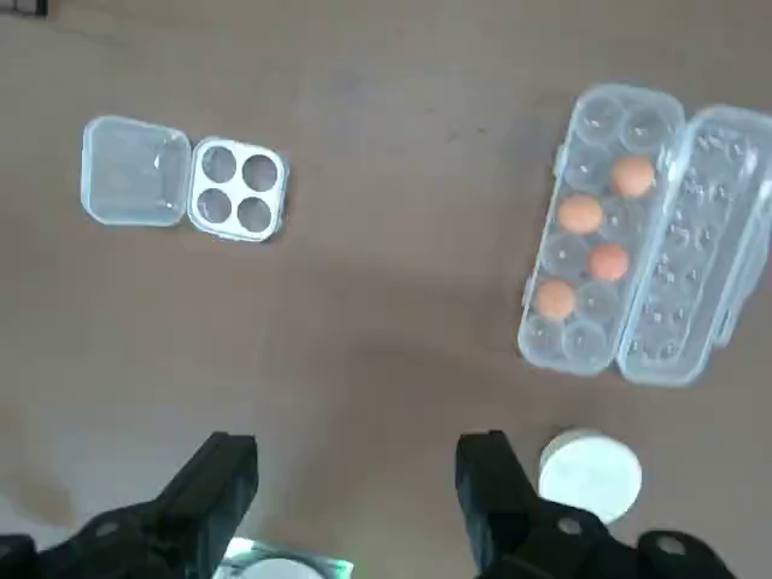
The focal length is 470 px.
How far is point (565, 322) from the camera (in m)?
0.534
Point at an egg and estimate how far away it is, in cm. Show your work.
Pixel: (633, 169)
Opposite edges: (632, 156), (632, 197)
Size in pixels = 197 - 156 = 41 px
Actual size: about 4.1 cm
Distance from the camera = focal length * actual size / size in pixels = 470 * 4.1 / 41 = 47.0 cm
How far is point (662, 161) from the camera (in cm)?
48.6
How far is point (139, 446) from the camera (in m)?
0.632
